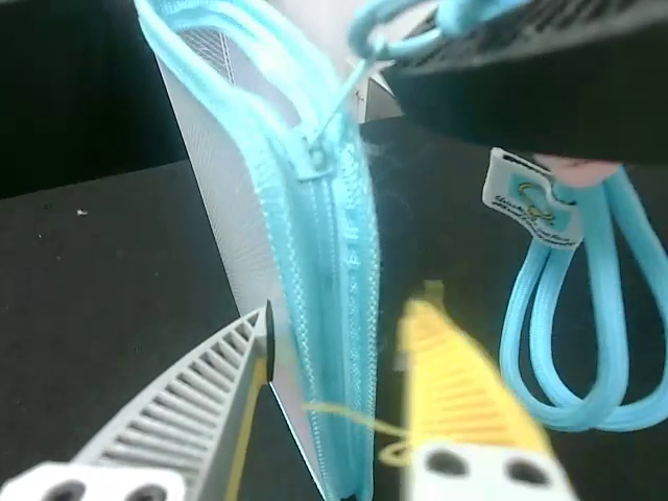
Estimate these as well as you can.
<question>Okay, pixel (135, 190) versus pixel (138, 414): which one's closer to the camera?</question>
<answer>pixel (138, 414)</answer>
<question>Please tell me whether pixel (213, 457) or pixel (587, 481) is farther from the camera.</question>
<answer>pixel (587, 481)</answer>
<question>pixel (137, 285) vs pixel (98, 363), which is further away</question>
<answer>pixel (137, 285)</answer>
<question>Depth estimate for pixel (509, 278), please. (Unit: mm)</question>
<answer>374</answer>
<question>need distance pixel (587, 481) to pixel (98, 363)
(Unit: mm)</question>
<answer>300</answer>
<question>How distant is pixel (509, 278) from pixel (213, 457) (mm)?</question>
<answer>339</answer>
